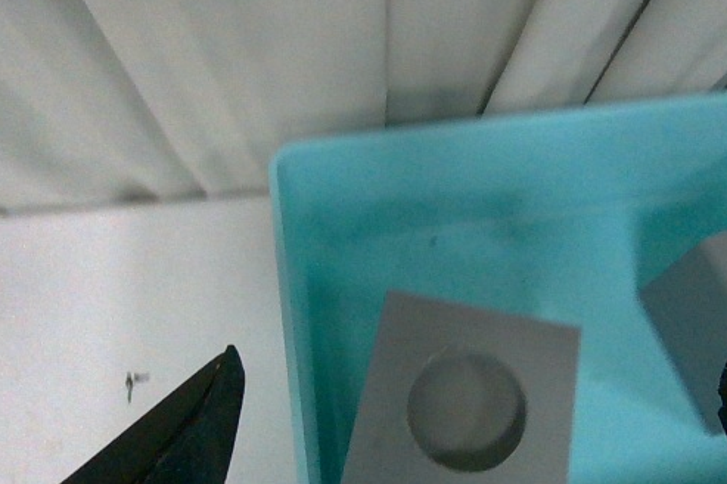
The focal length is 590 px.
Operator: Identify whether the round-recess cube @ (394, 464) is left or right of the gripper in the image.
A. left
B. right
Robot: A.
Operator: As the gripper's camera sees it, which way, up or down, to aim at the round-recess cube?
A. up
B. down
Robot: B.
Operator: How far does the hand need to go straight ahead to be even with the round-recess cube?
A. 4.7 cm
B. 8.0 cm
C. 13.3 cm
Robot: B.
